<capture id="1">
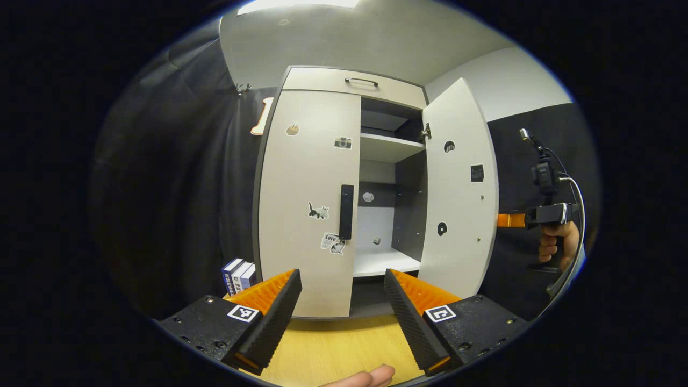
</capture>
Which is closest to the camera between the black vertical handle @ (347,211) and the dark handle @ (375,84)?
the black vertical handle
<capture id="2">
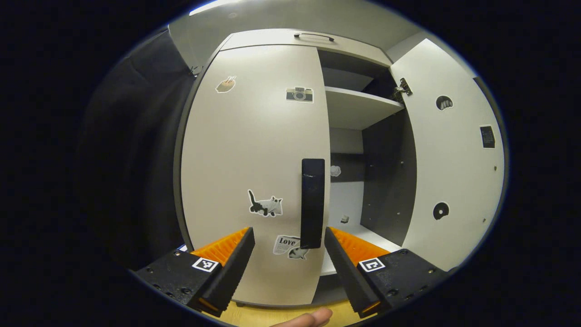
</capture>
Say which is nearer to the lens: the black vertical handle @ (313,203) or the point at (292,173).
the black vertical handle @ (313,203)
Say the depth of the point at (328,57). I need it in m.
0.277m
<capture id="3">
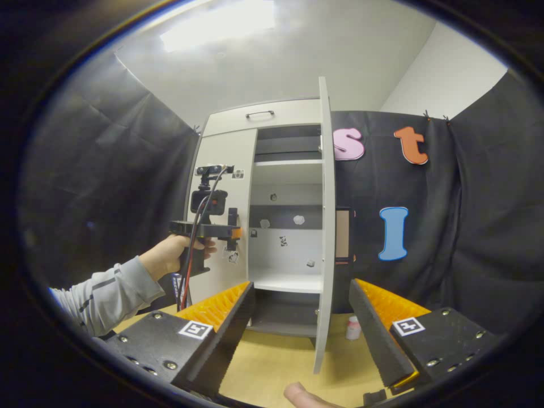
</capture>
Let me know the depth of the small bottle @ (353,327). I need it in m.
0.468m
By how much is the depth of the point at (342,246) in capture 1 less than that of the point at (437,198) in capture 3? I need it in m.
0.250m
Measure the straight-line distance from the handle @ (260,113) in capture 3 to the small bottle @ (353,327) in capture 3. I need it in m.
0.971m
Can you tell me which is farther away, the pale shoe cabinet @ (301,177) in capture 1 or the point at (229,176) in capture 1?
the point at (229,176) in capture 1
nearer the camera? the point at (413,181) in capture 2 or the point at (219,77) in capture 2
the point at (219,77) in capture 2
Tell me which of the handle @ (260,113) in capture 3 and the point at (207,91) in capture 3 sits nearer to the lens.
the handle @ (260,113) in capture 3
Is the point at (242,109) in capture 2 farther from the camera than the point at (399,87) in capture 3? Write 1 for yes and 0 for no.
0
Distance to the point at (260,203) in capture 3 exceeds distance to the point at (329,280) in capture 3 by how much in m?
0.645m
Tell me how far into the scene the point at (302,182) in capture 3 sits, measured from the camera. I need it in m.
0.776m
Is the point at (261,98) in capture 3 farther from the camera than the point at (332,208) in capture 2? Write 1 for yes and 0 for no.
1
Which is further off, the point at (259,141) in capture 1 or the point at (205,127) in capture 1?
the point at (259,141) in capture 1
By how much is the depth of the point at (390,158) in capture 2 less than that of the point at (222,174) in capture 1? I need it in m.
0.381m
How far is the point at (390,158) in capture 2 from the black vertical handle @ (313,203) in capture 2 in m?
0.324m
